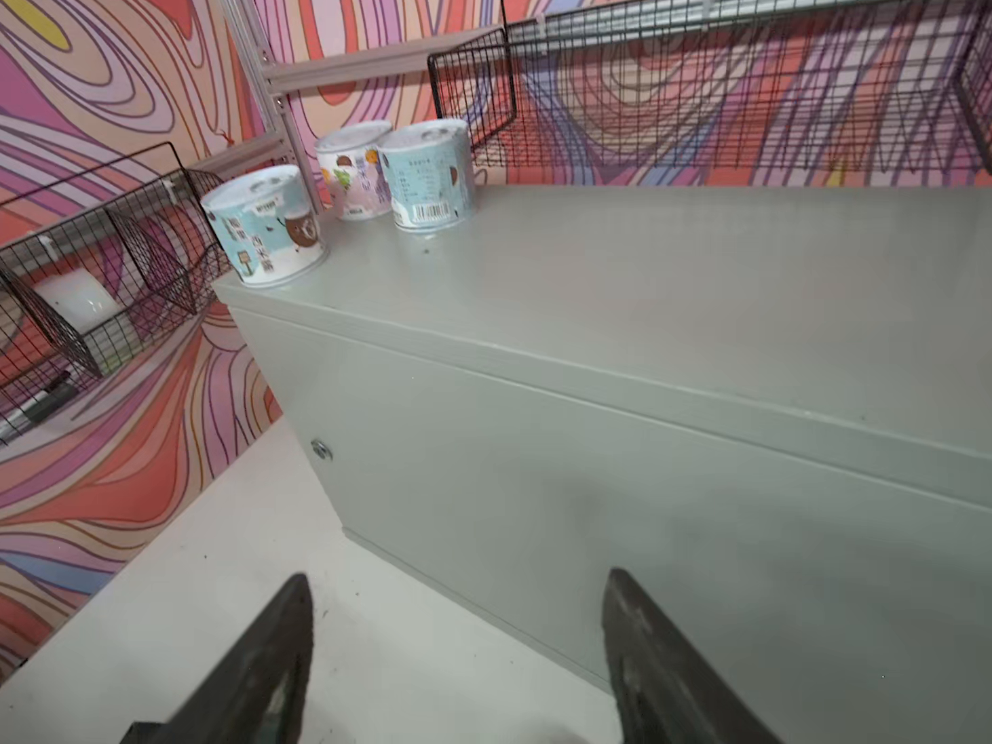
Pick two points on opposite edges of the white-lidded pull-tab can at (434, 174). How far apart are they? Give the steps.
Actual size ≈ 6.6 cm
Edge pixels: (389, 184), (472, 166)
Apparent size = √((472 − 389)² + (184 − 166)²) = 85 px
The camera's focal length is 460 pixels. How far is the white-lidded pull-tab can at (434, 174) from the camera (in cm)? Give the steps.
Depth = focal length × actual size ÷ apparent size = 460 × 6.6 ÷ 85 = 35.7 cm
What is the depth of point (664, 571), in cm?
26.9
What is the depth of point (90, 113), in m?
0.565
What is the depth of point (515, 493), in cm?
31.0
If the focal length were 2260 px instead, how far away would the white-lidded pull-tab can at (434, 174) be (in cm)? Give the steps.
Depth = focal length × actual size ÷ apparent size = 2260 × 6.6 ÷ 85 = 175.5 cm
